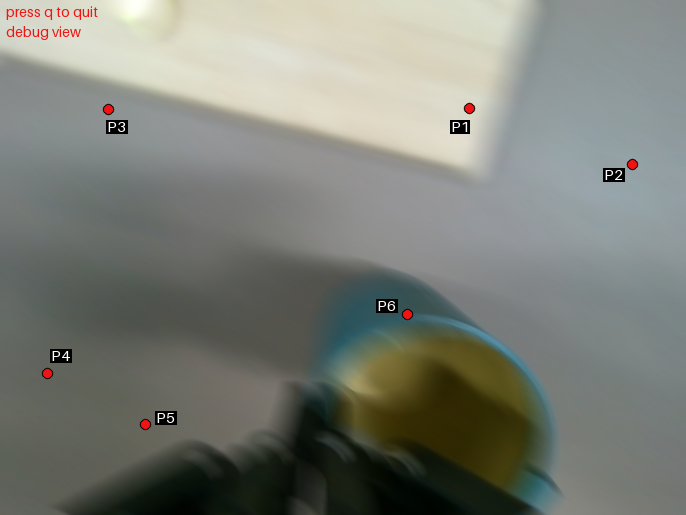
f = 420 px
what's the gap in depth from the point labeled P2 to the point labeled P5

Something like 46 mm.

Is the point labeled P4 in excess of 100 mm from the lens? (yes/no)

Yes

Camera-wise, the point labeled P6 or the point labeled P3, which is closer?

The nearer one is the point labeled P6.

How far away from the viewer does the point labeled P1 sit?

I'd say 228 mm.

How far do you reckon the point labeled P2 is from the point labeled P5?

Straight line: 357 mm.

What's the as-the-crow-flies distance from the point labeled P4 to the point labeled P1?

The distance is about 326 mm.

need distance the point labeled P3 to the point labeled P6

Looks like 222 mm.

